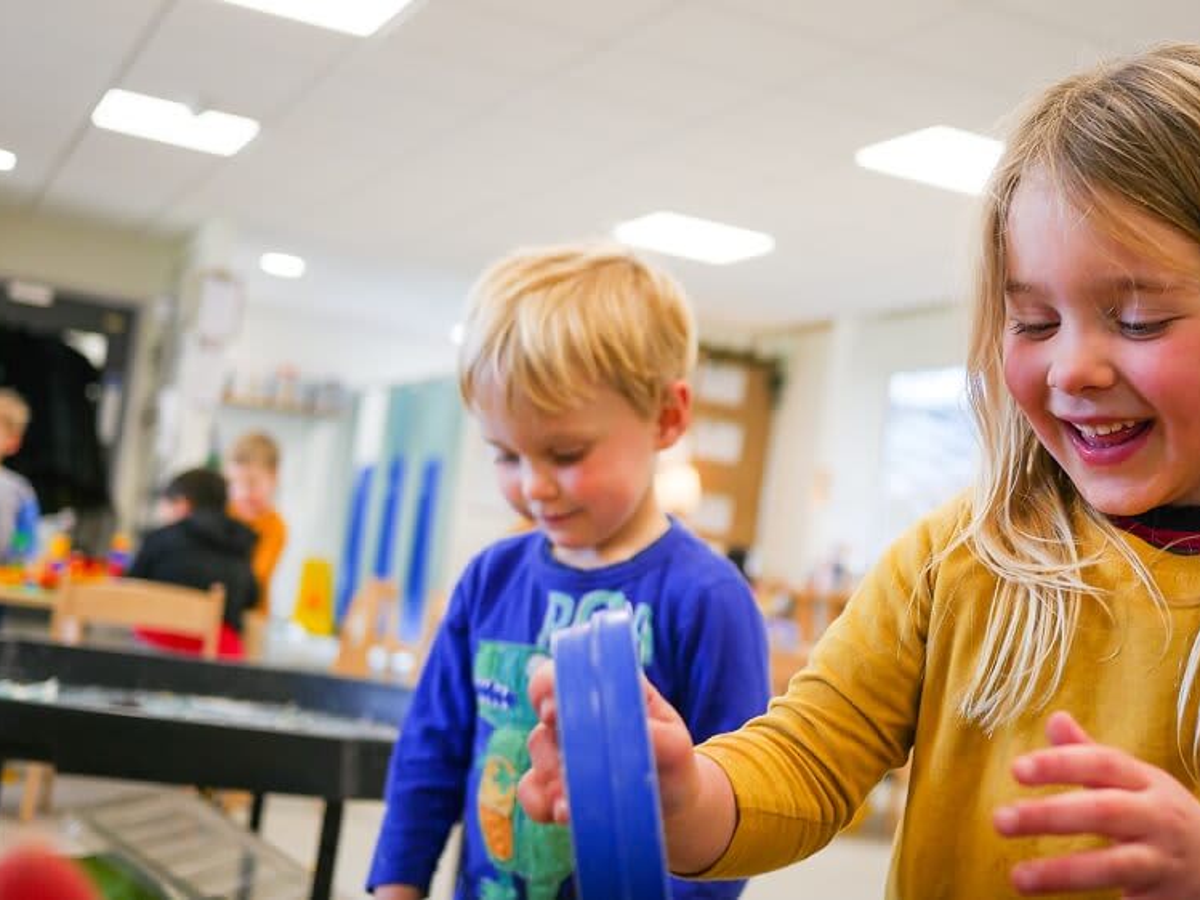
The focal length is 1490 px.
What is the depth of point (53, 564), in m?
5.867
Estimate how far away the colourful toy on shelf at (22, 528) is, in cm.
590.4
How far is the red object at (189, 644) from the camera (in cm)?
449.6
